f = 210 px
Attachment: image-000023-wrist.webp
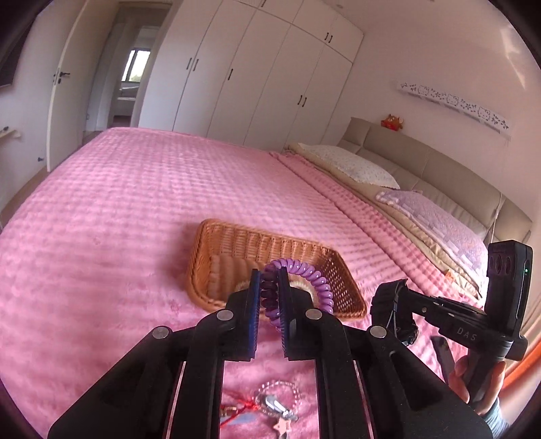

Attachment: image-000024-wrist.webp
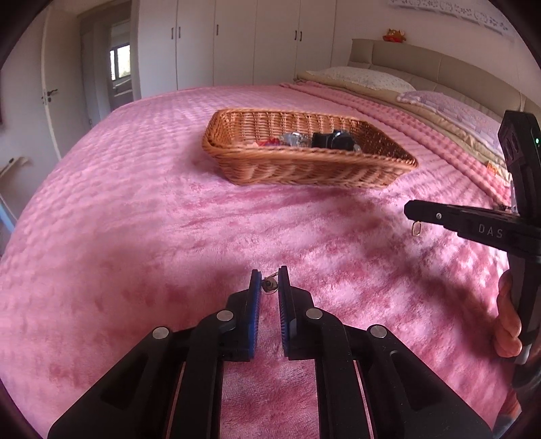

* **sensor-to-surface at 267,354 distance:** 11.1cm
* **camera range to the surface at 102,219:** 18.3cm
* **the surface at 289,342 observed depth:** 6.6cm
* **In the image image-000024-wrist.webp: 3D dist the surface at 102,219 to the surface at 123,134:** 35.9cm
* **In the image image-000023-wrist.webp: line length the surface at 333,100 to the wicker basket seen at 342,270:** 244.6cm
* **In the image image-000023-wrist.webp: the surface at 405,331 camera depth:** 14.3cm
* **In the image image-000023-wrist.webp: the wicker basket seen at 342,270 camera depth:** 38.9cm
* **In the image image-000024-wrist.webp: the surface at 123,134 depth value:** 40.0cm
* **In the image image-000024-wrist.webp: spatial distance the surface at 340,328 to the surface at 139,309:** 13.5cm
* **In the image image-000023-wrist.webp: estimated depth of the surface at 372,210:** 94.4cm
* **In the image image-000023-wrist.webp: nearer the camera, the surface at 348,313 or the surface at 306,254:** the surface at 348,313
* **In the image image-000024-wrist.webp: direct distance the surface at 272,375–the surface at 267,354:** 1.5cm
